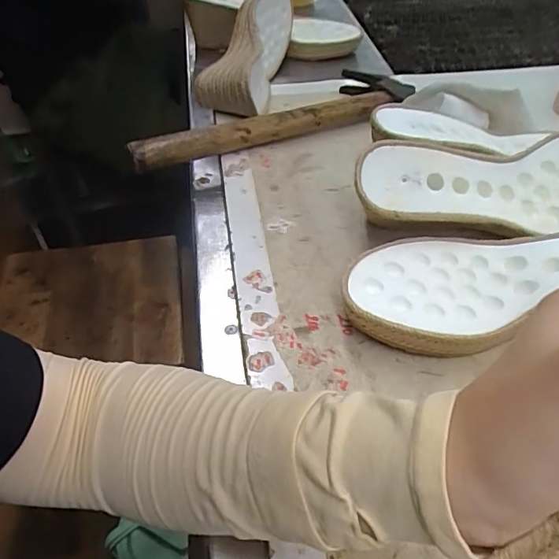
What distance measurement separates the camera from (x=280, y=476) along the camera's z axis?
0.612 feet

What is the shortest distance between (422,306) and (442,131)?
0.16 metres

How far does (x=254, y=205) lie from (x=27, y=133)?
3.096 feet

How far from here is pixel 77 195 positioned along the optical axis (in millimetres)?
1227

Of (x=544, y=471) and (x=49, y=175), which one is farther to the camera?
(x=49, y=175)

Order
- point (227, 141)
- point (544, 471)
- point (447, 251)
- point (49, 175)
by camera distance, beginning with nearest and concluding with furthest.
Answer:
point (544, 471), point (447, 251), point (227, 141), point (49, 175)

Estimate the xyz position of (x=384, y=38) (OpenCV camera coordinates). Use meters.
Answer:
(0.165, -0.378, 0.761)

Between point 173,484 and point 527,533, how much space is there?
14.0cm

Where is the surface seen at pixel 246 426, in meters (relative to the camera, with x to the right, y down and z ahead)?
(-0.014, 0.061, 0.202)

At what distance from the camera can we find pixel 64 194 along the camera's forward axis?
123.5 cm

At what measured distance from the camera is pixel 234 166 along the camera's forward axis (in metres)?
0.45

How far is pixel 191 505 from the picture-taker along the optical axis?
214mm

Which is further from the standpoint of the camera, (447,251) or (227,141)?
(227,141)

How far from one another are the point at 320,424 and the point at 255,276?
18.4 cm

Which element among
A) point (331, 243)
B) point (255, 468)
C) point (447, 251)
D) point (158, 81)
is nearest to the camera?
point (255, 468)

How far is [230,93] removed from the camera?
1.601ft

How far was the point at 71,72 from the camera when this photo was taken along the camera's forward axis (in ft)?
3.02

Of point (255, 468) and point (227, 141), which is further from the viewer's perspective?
point (227, 141)

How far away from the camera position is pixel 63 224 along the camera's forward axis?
130.3 centimetres

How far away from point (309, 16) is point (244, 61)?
288 millimetres

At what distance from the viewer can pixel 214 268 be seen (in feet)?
1.31

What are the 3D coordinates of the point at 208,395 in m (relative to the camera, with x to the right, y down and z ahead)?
(-0.033, 0.054, 0.228)

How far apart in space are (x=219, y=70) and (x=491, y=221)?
30.6cm
